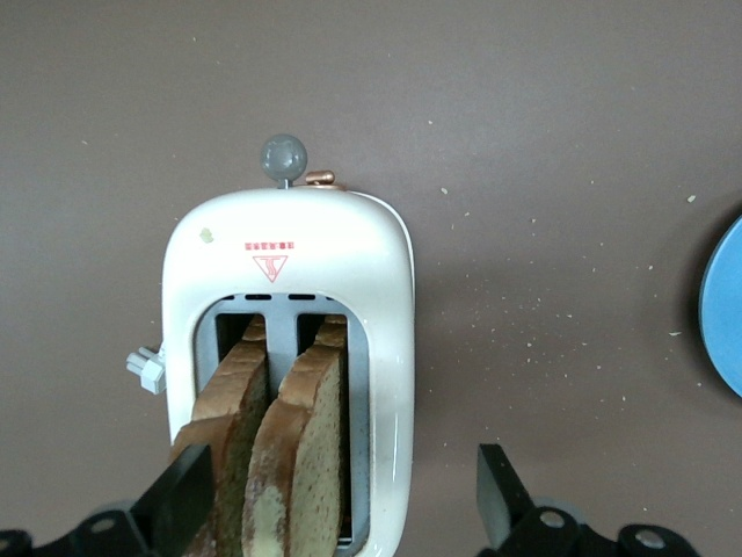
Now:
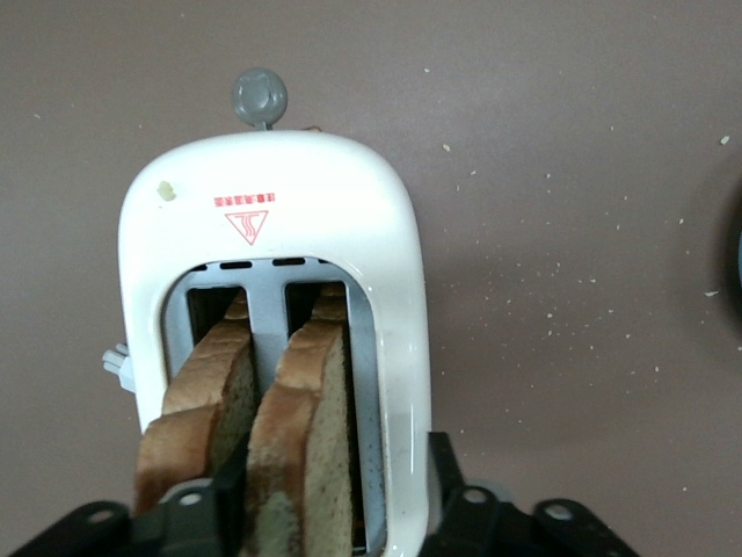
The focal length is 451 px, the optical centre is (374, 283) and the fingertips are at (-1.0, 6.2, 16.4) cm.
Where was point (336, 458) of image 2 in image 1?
[325, 463]
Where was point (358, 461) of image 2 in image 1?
[349, 465]
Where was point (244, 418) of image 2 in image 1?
[254, 425]
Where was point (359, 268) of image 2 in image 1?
[359, 306]
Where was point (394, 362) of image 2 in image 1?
[383, 384]
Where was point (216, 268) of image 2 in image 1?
[241, 298]
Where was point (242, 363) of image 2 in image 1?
[257, 380]
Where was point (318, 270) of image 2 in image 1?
[325, 305]
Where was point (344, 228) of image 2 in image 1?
[349, 273]
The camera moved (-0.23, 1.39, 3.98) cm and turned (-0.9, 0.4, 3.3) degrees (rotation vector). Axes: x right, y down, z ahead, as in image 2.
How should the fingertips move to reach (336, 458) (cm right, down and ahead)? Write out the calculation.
Match in image 1: (325, 463)
Lens distortion: small
Without the rotation = (325, 463) rotated by (0.9, -0.4, -3.3) degrees = (332, 458)
Parallax in x = 332 - 336 = -4 px, too small to triangulate
Estimated depth: about 16.8 cm
Right of the camera = (x - centre x) * depth / focal length = (336 - 374) * 16.8 / 451 = -1.4 cm
Down from the camera = (y - centre y) * depth / focal length = (458 - 283) * 16.8 / 451 = 6.5 cm
From the fingertips = (right, down, depth) - fingertips = (-1.4, 6.5, 16.8) - (-1.0, 6.2, 16.4) = (-0.4, 0.3, 0.4) cm
Would closing now pinch that exact spot? yes
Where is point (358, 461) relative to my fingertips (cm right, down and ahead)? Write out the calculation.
Match in image 1: (349, 465)
Lens distortion: small
Without the rotation = (349, 465) rotated by (0.9, -0.4, -3.3) degrees = (356, 458)
Parallax in y = 458 - 461 = -3 px, too small to triangulate
Estimated depth: about 20.3 cm
Right of the camera = (x - centre x) * depth / focal length = (358 - 374) * 20.3 / 451 = -0.7 cm
Down from the camera = (y - centre y) * depth / focal length = (461 - 283) * 20.3 / 451 = 8.0 cm
From the fingertips = (right, down, depth) - fingertips = (-0.7, 8.0, 20.3) - (-1.0, 6.2, 16.4) = (0.3, 1.8, 3.9) cm
Would closing now pinch that exact spot? no
